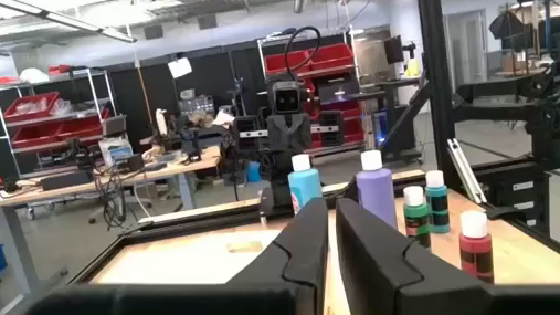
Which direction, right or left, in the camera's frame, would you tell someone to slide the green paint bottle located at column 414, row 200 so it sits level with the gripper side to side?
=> left
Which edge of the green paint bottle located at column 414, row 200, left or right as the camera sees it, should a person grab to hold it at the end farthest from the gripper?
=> right
